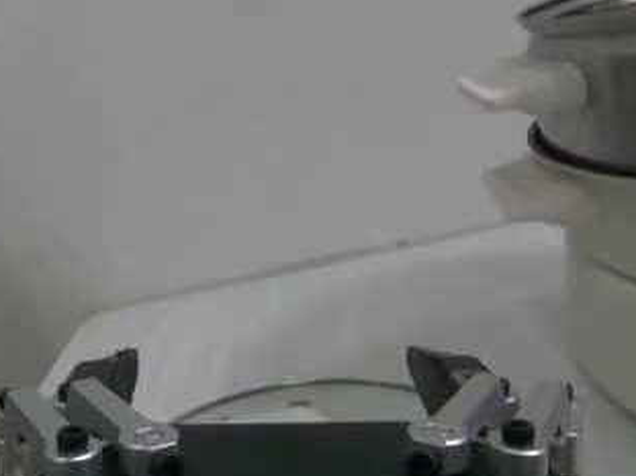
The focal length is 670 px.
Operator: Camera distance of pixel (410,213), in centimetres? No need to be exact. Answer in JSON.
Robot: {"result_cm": 69}
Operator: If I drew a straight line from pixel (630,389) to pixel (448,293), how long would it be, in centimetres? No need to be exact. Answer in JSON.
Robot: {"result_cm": 21}
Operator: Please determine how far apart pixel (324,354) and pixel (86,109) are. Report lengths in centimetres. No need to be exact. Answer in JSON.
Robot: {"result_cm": 34}
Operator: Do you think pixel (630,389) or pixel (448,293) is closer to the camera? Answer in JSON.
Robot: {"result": "pixel (630,389)"}
